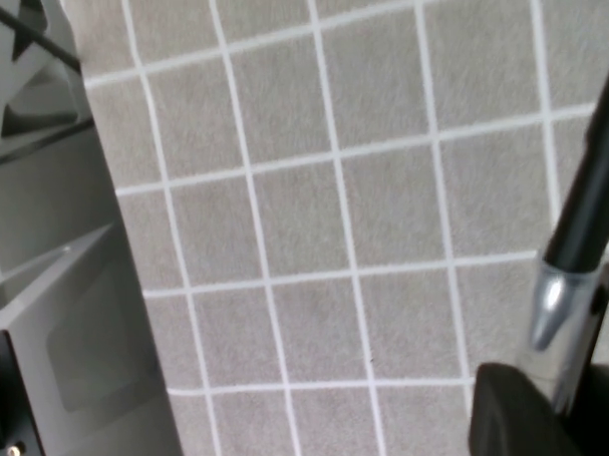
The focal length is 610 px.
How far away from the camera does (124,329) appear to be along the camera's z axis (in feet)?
1.462

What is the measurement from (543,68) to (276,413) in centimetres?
17.1

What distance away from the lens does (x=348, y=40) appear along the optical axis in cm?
22.0

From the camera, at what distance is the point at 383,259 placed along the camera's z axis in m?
0.233

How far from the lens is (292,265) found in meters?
0.245

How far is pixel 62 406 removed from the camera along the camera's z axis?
1.048 feet

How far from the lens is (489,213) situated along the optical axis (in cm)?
21.8

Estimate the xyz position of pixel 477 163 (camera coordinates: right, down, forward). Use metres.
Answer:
(0.061, -0.023, 0.216)

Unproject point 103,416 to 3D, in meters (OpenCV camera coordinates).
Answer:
(-0.123, 0.116, 0.374)

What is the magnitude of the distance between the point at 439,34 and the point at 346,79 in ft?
0.116

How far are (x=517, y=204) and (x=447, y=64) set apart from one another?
2.14 inches

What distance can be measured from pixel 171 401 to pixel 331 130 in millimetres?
145

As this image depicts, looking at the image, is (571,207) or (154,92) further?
(154,92)

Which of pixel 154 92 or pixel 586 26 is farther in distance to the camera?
pixel 154 92

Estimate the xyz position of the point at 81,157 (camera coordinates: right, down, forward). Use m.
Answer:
(-0.163, -0.051, 0.450)

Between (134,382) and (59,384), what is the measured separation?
11.7 cm

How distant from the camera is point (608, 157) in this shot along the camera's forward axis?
4.50 inches

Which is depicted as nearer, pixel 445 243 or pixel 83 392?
pixel 445 243

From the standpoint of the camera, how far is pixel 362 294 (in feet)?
0.784

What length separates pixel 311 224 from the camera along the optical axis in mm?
240

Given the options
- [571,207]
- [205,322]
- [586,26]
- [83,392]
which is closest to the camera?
[571,207]

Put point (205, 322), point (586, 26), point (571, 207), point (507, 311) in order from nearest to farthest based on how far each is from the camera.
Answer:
point (571, 207), point (586, 26), point (507, 311), point (205, 322)
